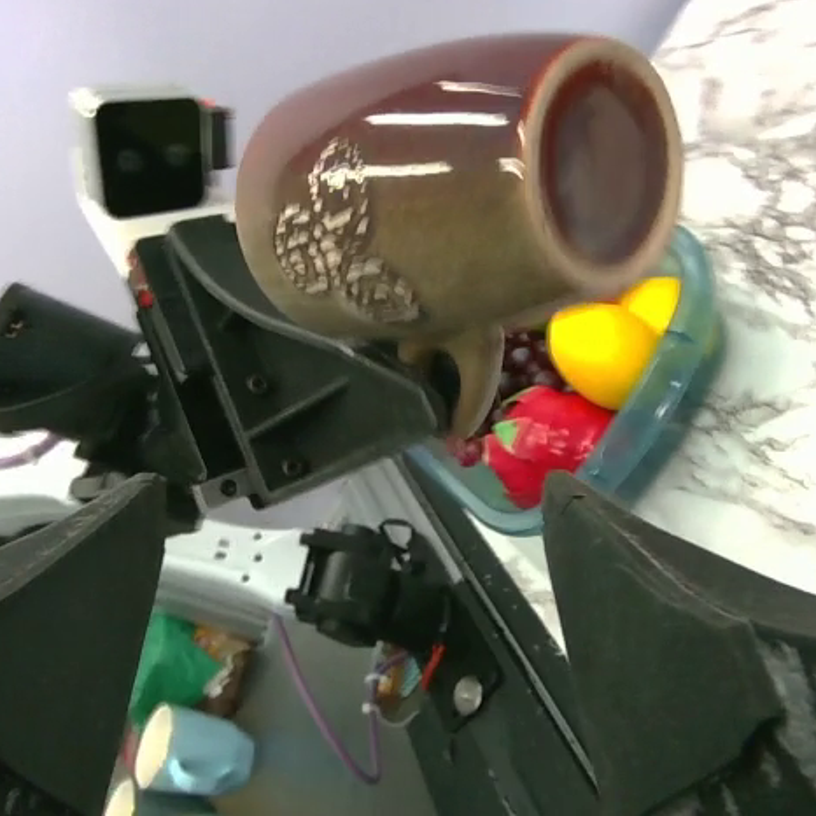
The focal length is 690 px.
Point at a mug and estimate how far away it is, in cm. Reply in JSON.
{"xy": [449, 193], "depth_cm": 11.9}
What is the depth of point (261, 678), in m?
0.845
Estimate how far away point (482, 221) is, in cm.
11.7
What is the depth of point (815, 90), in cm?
52.1
